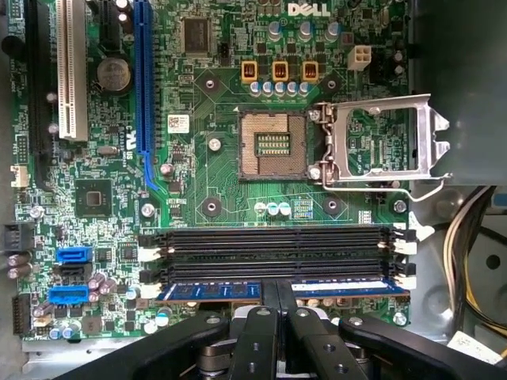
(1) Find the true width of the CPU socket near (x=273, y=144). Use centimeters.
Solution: About 4.1 cm, judging by the image.
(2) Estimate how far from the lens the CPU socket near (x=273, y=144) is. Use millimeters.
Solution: Roughly 194 mm from the viewpoint.
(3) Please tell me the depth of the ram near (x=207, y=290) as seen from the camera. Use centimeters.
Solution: The depth is 17.9 cm.
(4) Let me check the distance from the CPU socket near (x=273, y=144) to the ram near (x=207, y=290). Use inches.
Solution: That's roughly 3.8 in.
